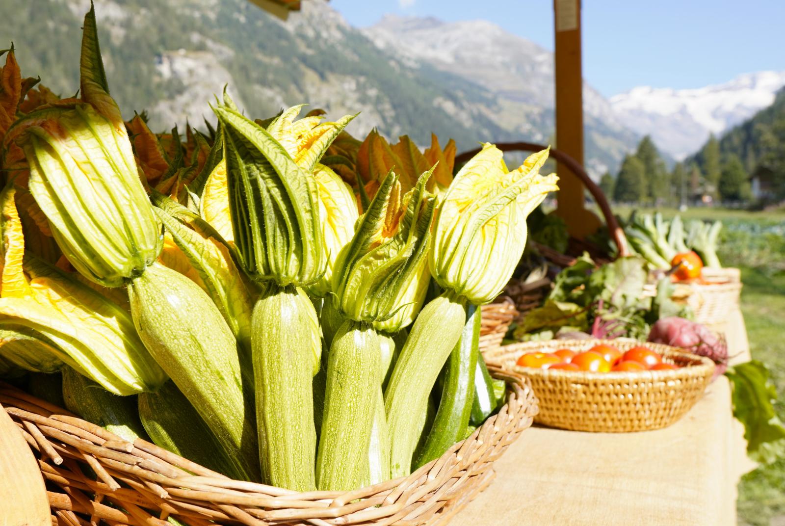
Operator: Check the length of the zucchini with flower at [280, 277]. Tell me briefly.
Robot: It's 234 mm long.
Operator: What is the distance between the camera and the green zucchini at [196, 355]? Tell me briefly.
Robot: Its depth is about 576 mm.
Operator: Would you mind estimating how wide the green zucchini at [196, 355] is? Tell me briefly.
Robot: Somewhere near 50 mm.
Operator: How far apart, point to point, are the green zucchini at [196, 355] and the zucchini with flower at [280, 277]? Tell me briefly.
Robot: Just about 75 mm.
